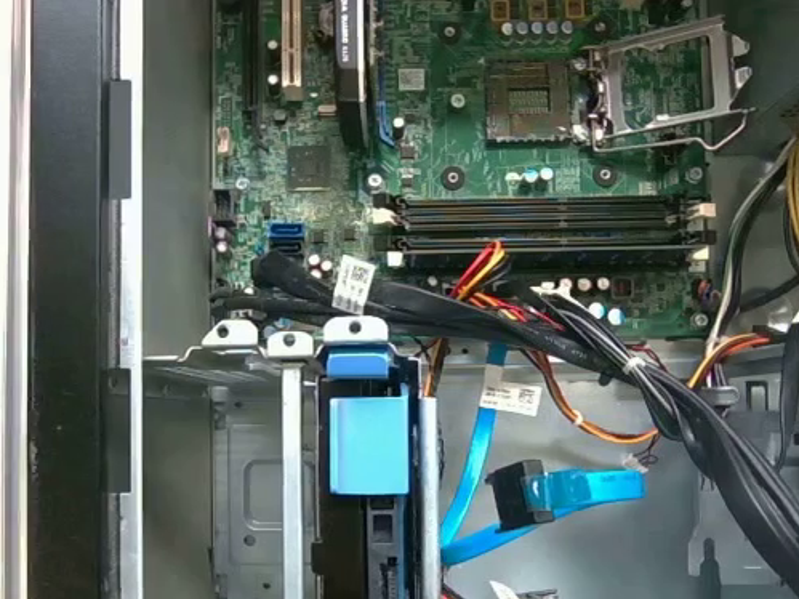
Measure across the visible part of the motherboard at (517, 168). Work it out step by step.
Physical size ≈ 24.3 cm
Edge pixels: (215, 168), (705, 168)
Size in the image = 705 - 215 = 490 px
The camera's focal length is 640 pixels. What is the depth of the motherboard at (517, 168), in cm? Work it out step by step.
Distance from the camera = focal length · physical size / size in the image = 640 · 24.3 / 490 = 31.7 cm
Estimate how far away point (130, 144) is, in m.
0.166
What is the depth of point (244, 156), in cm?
31.9
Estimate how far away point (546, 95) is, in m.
0.315
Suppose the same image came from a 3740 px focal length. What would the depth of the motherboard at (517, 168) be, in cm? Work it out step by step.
Distance from the camera = focal length · physical size / size in the image = 3740 · 24.3 / 490 = 185.5 cm
